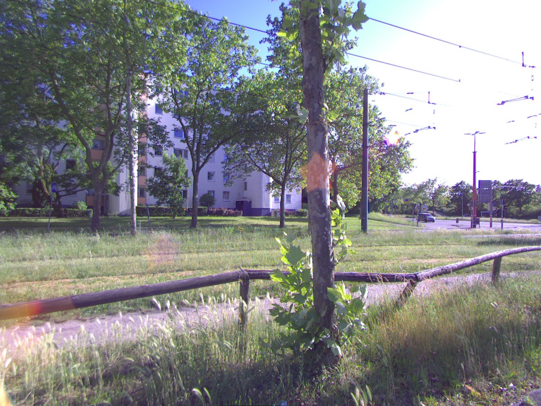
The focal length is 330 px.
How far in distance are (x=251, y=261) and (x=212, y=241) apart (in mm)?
4044

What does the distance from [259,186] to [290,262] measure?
136ft

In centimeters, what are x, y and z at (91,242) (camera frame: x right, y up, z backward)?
(-557, -116, -1011)

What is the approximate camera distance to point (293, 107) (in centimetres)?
260

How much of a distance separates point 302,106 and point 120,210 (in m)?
39.2

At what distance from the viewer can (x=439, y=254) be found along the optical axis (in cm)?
1084

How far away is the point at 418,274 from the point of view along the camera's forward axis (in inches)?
300

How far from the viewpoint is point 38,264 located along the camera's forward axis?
275 inches

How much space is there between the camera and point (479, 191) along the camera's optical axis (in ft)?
162

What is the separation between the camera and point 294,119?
8.72 feet

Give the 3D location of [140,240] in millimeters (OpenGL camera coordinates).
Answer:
(-4343, -1197, -10906)

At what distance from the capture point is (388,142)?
30643 mm

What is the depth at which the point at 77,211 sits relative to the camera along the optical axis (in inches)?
1352

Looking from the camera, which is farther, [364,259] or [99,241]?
[99,241]

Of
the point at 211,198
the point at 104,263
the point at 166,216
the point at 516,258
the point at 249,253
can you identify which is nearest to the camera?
the point at 104,263

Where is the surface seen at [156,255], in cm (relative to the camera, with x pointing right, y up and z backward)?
(-326, -144, -934)

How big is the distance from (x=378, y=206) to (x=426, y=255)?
59725 millimetres

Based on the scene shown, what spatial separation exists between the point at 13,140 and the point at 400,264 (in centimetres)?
2669

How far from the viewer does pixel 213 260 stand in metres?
8.48

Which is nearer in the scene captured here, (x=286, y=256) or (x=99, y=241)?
(x=286, y=256)

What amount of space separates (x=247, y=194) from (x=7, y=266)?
45375 mm

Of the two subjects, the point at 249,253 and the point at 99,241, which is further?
the point at 99,241

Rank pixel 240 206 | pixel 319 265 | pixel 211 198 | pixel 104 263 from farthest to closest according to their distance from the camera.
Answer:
pixel 240 206 → pixel 211 198 → pixel 319 265 → pixel 104 263
